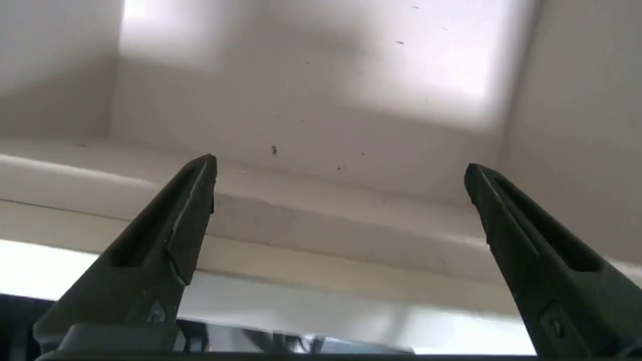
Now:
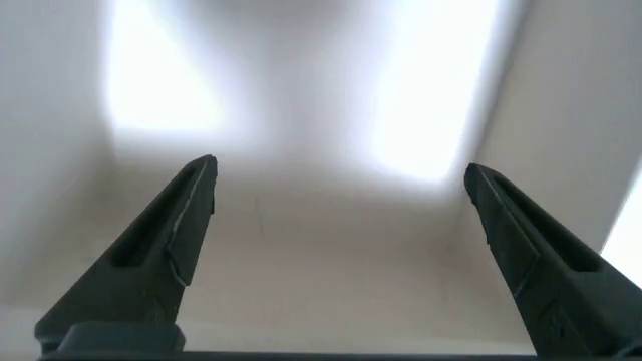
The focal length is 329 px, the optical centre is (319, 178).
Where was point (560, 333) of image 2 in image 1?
on the gripper
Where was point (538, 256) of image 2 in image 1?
on the gripper
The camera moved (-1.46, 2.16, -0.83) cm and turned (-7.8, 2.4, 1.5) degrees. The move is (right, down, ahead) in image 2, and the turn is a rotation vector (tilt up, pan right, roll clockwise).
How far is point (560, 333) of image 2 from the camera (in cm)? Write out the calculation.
Match in image 1: it moves with the camera, so can't triangulate
Estimated depth ≈ 7.7 cm
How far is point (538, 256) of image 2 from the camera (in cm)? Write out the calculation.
Match in image 1: it moves with the camera, so can't triangulate
Estimated depth ≈ 8.5 cm
